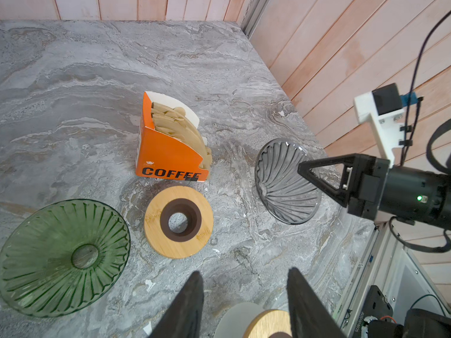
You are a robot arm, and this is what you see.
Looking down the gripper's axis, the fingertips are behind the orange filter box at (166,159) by 197 mm.
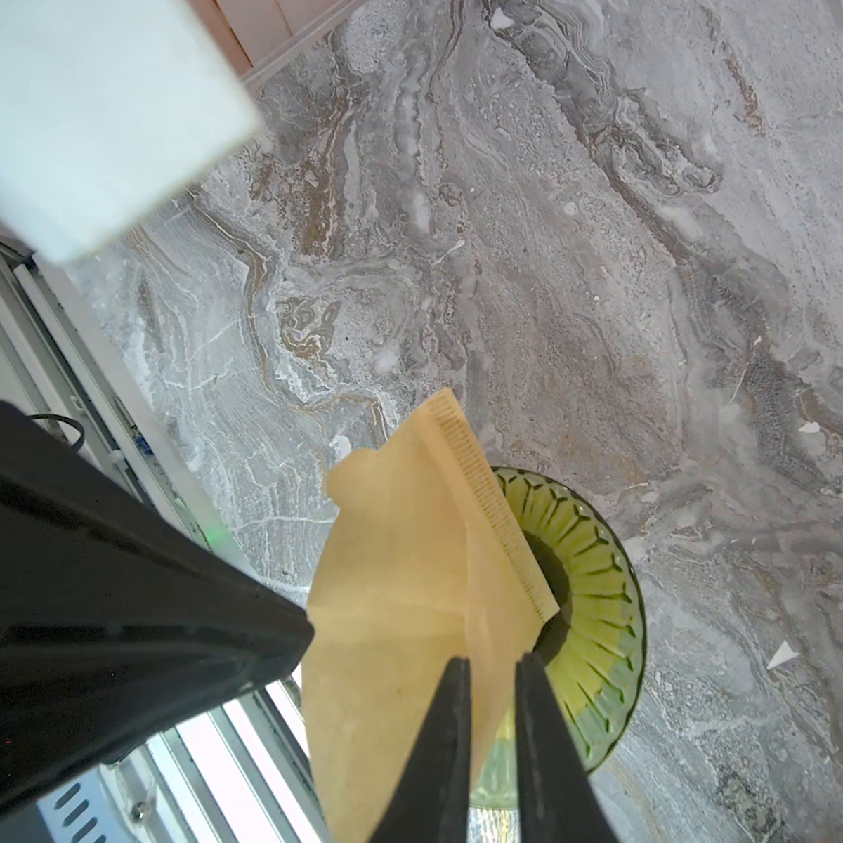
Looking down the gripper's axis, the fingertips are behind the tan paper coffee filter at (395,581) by 50 mm.
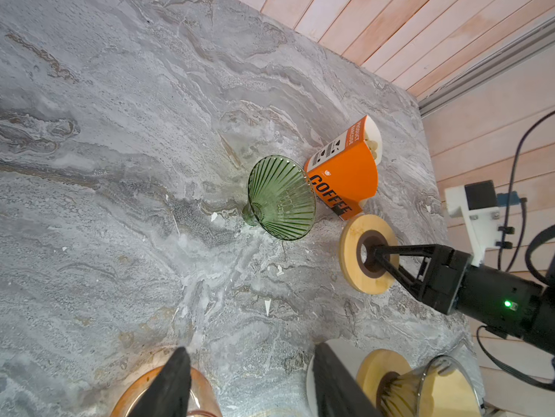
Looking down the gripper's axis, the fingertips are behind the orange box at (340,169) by 299 mm.
